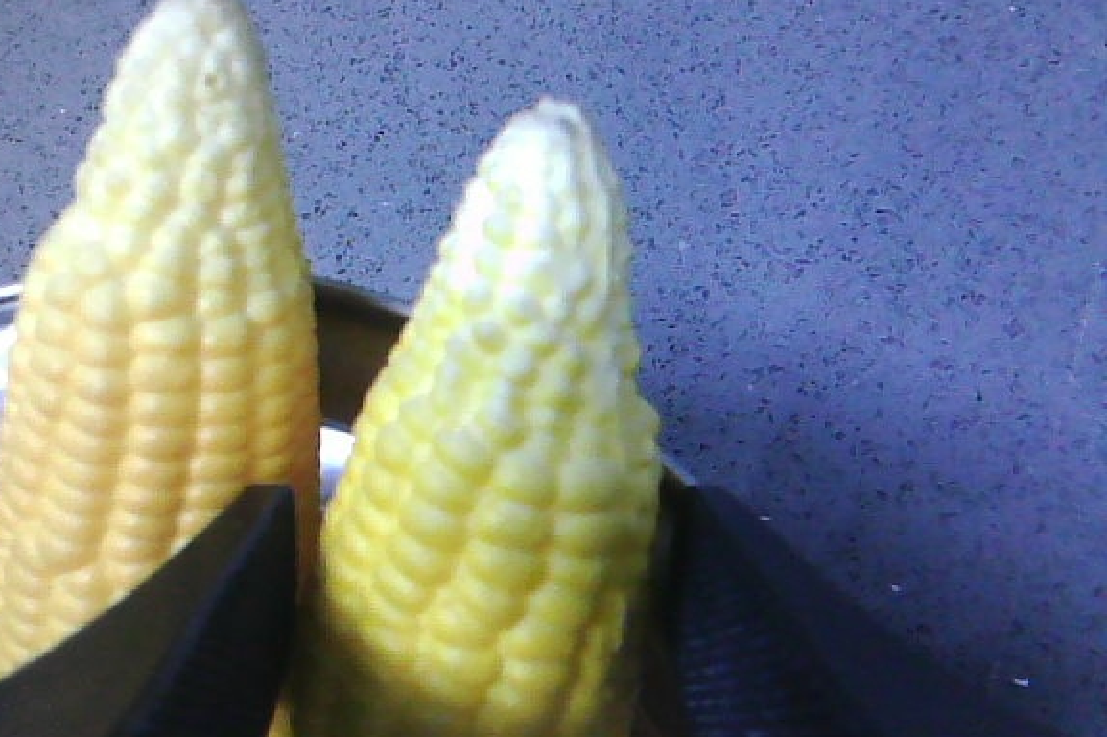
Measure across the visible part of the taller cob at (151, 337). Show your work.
Real size ≈ 3.5 cm
Endpoints: (15, 326), (315, 351)
Size in the image = √((315 − 15)² + (351 − 326)²) = 301 px
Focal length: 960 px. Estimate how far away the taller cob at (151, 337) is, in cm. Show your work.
Distance from the camera = focal length × real size / size in the image = 960 × 3.5 / 301 = 11.2 cm
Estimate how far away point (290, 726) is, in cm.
11.3
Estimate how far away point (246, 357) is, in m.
0.11
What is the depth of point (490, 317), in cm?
9.9
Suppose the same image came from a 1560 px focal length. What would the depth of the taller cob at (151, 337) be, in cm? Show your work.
Distance from the camera = focal length × real size / size in the image = 1560 × 3.5 / 301 = 18.1 cm
